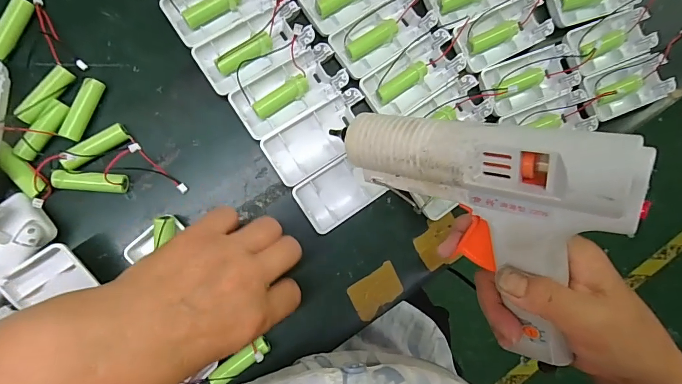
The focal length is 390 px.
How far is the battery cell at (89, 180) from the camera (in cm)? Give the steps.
Edges: (50, 179), (129, 184)
Physical span ≈ 6.0 cm
Apparent span = √((129 − 50)² + (184 − 179)²) = 79 px
Distance = focal length × physical span / apparent span = 390 × 6.0 / 79 = 29.6 cm
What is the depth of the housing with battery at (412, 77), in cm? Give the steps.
Edges: (365, 97), (451, 38)
Physical span ≈ 9.1 cm
Apparent span = √((451 − 365)² + (97 − 38)²) = 104 px
Distance = focal length × physical span / apparent span = 390 × 9.1 / 104 = 34.1 cm
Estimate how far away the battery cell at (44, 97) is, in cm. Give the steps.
Edges: (68, 69), (18, 119)
Physical span ≈ 5.3 cm
Apparent span = √((68 − 18)² + (119 − 69)²) = 71 px
Distance = focal length × physical span / apparent span = 390 × 5.3 / 71 = 29.1 cm
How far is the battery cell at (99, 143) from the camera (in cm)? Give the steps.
Edges: (61, 165), (125, 128)
Physical span ≈ 5.7 cm
Apparent span = √((125 − 61)² + (165 − 128)²) = 74 px
Distance = focal length × physical span / apparent span = 390 × 5.7 / 74 = 30.0 cm
